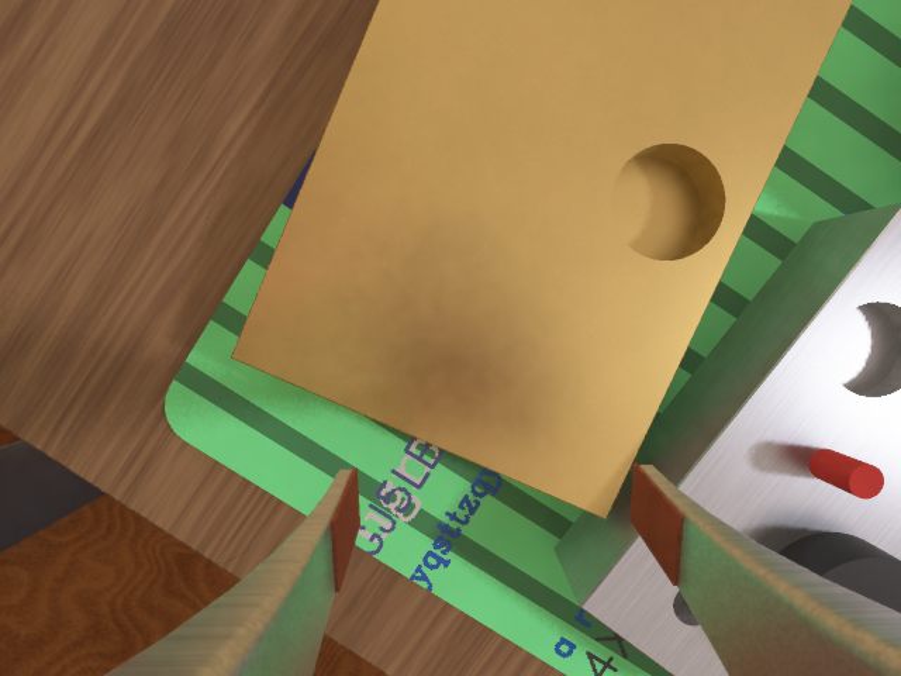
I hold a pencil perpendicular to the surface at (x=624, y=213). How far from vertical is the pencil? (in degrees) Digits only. 0
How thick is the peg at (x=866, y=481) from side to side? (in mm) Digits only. 9
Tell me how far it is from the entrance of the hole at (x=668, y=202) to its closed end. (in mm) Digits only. 14
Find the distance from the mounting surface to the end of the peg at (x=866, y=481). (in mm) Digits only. 14
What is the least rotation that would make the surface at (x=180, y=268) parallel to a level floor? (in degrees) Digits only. 0
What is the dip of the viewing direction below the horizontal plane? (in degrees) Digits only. 86
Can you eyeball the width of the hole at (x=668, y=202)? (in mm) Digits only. 35
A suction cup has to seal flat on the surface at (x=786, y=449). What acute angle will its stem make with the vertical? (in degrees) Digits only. 0
